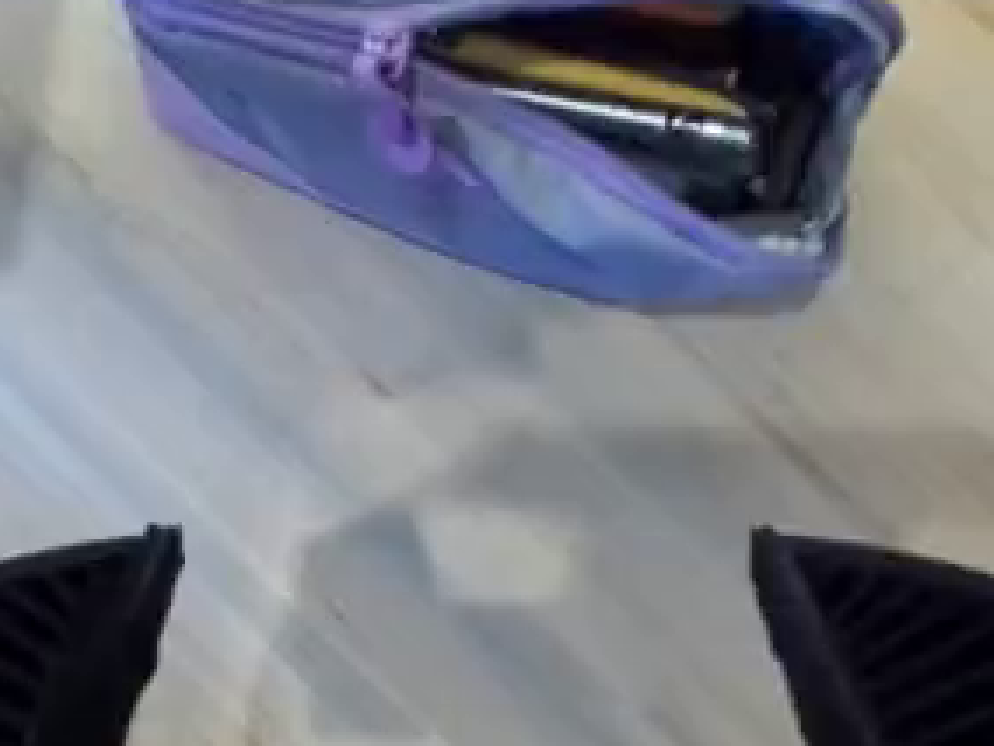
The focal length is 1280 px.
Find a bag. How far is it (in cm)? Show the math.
Position in the image: (565, 99)
Endpoints: (144, 85), (853, 130)
Span in the image = √((853 − 144)² + (130 − 85)²) = 710 px
Real span ≈ 21.1 cm
Distance from the camera = focal length × real span / span in the image = 1280 × 21.1 / 710 = 38.0 cm
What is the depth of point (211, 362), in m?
0.418
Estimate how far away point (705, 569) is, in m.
0.411
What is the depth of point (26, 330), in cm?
42.1
